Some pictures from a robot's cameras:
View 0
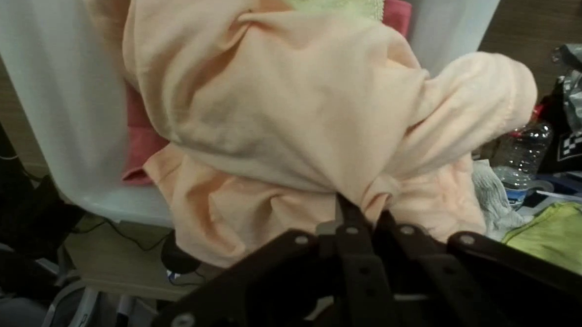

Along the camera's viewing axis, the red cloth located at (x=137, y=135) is 353 millimetres out.
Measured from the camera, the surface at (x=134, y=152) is 350 millimetres away.
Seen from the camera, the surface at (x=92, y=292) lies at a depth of 1586 millimetres.
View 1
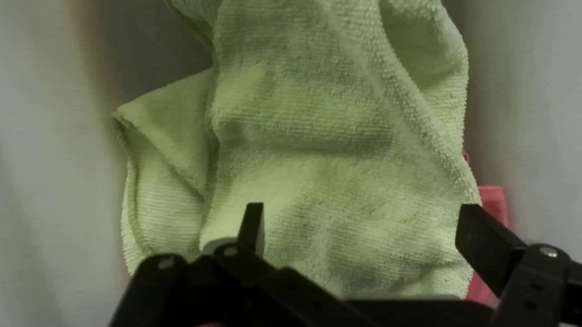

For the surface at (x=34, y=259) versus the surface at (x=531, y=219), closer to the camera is the surface at (x=34, y=259).
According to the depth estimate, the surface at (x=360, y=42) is 141 millimetres from the camera.
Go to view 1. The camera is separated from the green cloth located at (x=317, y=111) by 178 millimetres.
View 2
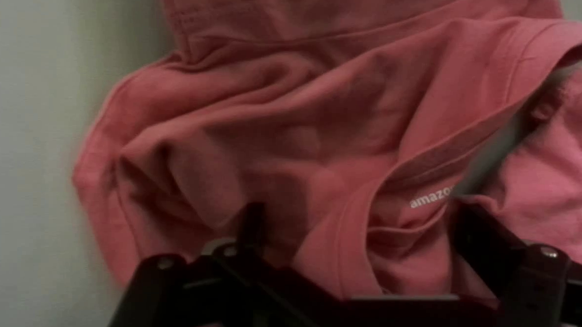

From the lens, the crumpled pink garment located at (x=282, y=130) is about 136 millimetres away.
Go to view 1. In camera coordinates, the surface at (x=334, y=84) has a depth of 174 millimetres.
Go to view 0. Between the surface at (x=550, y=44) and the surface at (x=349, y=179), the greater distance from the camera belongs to the surface at (x=550, y=44).
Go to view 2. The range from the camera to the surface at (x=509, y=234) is 127 millimetres.
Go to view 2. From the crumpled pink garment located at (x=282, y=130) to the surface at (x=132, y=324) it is 79 millimetres.
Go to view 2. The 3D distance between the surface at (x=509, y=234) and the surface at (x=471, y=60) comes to 68 millimetres.
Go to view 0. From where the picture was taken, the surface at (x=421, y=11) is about 240 millimetres away.
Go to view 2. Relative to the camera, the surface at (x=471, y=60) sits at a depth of 141 millimetres.
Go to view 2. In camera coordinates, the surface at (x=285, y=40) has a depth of 135 millimetres.
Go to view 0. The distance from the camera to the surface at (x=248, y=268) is 105 millimetres.
